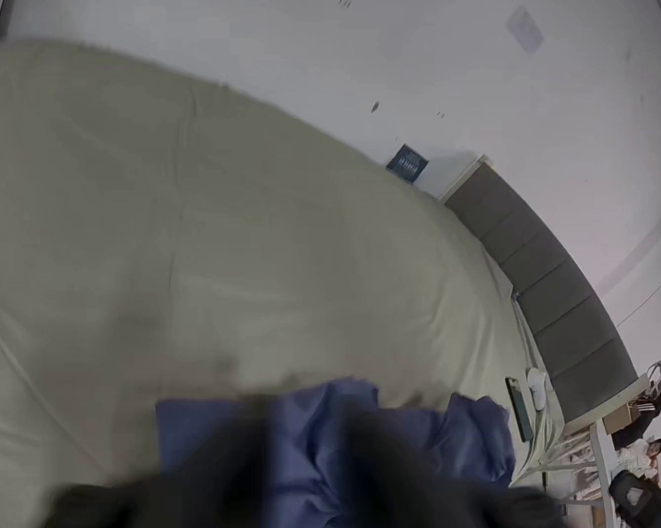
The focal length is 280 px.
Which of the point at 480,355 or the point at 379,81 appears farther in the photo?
the point at 379,81

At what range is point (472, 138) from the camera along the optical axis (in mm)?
1185

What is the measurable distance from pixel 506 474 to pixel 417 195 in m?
0.965

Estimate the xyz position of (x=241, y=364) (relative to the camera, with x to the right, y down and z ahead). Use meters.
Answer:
(-0.078, 0.089, 0.229)

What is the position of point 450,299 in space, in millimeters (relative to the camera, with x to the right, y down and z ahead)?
(271, 77, 596)

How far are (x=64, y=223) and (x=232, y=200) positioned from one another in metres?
0.222

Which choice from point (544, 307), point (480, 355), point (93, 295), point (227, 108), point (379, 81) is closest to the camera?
point (93, 295)

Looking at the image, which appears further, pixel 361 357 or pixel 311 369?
pixel 361 357

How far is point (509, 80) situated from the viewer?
96.1cm

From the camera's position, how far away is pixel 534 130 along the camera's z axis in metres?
1.169

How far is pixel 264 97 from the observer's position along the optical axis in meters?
0.907

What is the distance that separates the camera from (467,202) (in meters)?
1.212

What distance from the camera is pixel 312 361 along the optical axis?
27.9 centimetres

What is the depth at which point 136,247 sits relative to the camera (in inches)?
9.17

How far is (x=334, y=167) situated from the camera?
0.704 m

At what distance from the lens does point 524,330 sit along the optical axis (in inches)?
31.23

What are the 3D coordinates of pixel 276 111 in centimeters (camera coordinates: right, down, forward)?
(-16.4, -49.5, 81.1)

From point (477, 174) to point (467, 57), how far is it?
547mm

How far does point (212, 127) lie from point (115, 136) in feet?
0.694

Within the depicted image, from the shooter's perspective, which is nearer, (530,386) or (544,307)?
(530,386)

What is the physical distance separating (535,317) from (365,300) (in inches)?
31.49

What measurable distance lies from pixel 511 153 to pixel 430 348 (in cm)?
140.3

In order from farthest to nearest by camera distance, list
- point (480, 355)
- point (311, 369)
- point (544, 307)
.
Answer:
point (544, 307) → point (480, 355) → point (311, 369)
